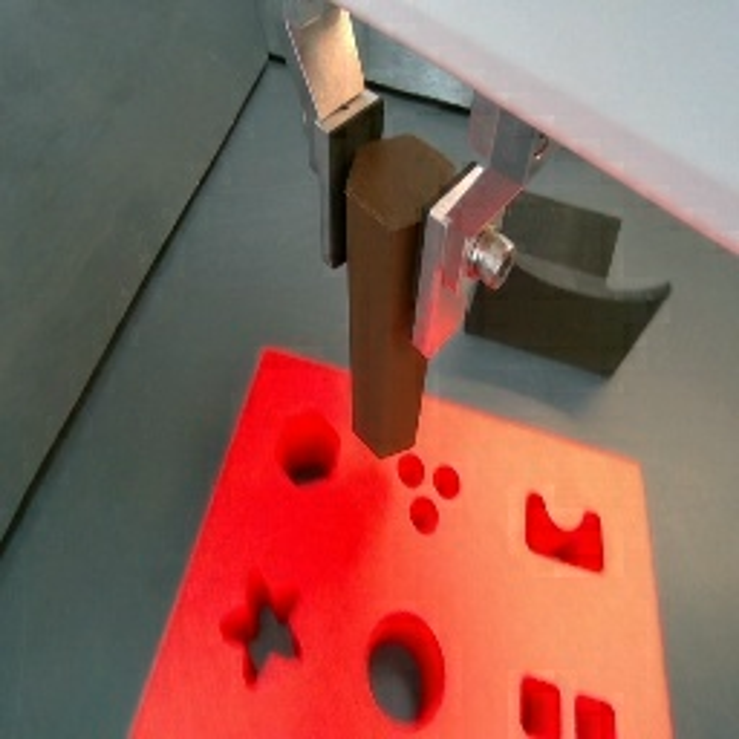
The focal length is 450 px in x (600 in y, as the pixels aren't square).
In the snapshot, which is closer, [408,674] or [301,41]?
[301,41]

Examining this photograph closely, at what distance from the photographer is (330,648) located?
0.678ft

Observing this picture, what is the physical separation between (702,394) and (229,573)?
36.7cm

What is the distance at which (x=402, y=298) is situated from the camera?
0.137 m

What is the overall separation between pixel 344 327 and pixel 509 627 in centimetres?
19.9

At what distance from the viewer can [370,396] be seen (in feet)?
0.580

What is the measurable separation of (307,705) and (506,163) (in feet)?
0.595

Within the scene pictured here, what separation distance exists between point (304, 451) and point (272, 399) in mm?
32

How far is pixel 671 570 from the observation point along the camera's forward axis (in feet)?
0.948

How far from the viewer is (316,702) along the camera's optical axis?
19.6cm

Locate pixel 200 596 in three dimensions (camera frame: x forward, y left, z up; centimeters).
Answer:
(21.2, 7.5, -7.9)

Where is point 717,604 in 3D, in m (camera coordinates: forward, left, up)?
(0.282, -0.224, -0.109)

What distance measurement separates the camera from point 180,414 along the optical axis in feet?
1.009

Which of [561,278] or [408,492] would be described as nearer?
[408,492]

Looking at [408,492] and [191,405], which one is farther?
[191,405]

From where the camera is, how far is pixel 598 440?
1.075ft

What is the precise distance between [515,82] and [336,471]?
0.193m

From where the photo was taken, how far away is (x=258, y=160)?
433 millimetres

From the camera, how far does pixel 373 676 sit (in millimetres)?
240

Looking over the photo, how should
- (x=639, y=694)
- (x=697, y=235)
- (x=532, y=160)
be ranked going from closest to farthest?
1. (x=532, y=160)
2. (x=639, y=694)
3. (x=697, y=235)

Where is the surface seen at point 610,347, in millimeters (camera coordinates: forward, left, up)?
(335, -186, 14)

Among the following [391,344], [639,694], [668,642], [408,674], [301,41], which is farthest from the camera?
[668,642]

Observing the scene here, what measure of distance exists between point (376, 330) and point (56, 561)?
9.16 inches
